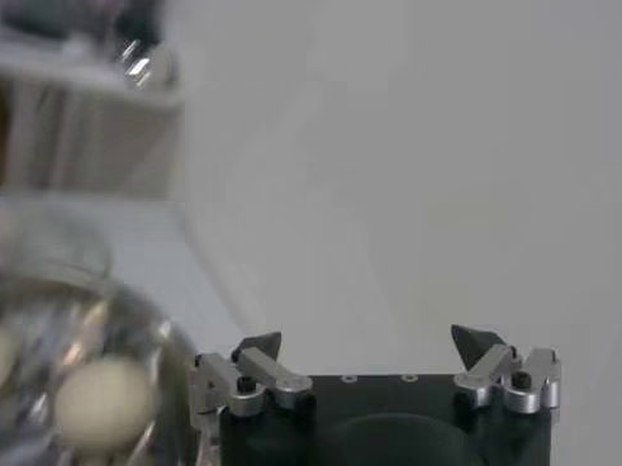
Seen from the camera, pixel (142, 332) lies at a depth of 391 mm.
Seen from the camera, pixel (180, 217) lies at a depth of 912 mm.
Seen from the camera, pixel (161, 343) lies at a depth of 382 mm.
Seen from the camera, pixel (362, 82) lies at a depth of 538 mm.
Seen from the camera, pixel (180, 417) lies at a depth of 352 mm.
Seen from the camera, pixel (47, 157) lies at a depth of 1406 mm.
